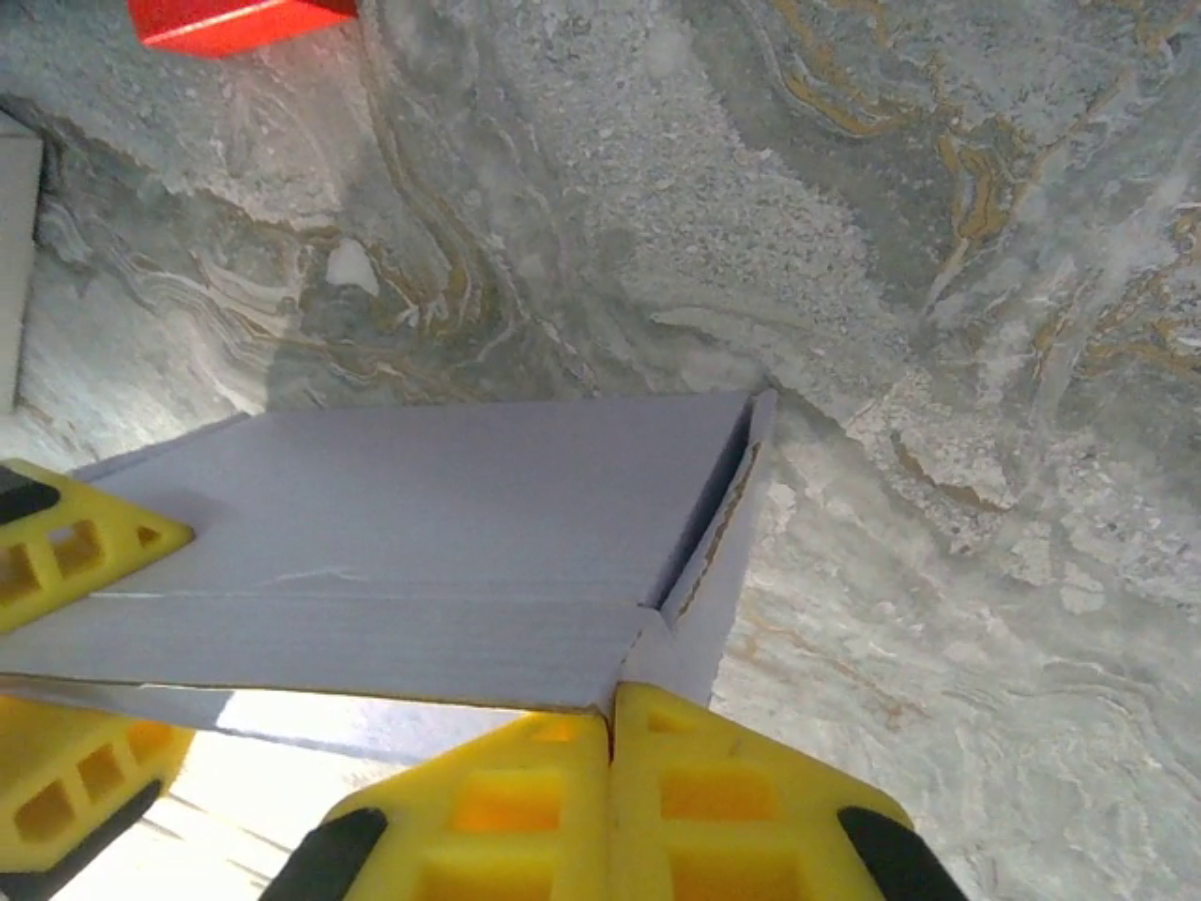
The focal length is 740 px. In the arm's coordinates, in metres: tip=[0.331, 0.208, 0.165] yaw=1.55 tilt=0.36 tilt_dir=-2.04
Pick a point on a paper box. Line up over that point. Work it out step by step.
Paper box: pixel (501, 558)
Where the gripper would land: (656, 638)
Error right in the image ≈ -0.029 m
Error up in the image ≈ 0.006 m
Image right, in the arm's axes = (cos(yaw), sin(yaw)) = (cos(1.55), sin(1.55)) = (0.021, 1.000)
Image up, in the arm's axes = (-sin(yaw), cos(yaw)) = (-1.000, 0.021)
Move = error right × image right + error up × image up = -0.029 × (0.021, 1.000) + 0.006 × (-1.000, 0.021) = (-0.007, -0.029) m
New position = tip + move = (0.331, 0.208) + (-0.007, -0.029) = (0.324, 0.179) m
Length of the move = √((-0.007)² + (-0.029)²) = 0.030 m
Lined up already (within 0.02 m)? 0.030 ≥ 0.02, so no
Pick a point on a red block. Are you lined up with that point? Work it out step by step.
Red block: pixel (214, 36)
Where the gripper would land: (656, 638)
Error right in the image ≈ -0.168 m
Error up in the image ≈ 0.122 m
Image right, in the arm's axes = (cos(yaw), sin(yaw)) = (cos(1.55), sin(1.55)) = (0.021, 1.000)
Image up, in the arm's axes = (-sin(yaw), cos(yaw)) = (-1.000, 0.021)
Move = error right × image right + error up × image up = -0.168 × (0.021, 1.000) + 0.122 × (-1.000, 0.021) = (-0.126, -0.165) m
New position = tip + move = (0.331, 0.208) + (-0.126, -0.165) = (0.205, 0.043) m
Length of the move = √((-0.126)² + (-0.165)²) = 0.208 m
Lined up (within 0.02 m)? 0.208 ≥ 0.02, so no
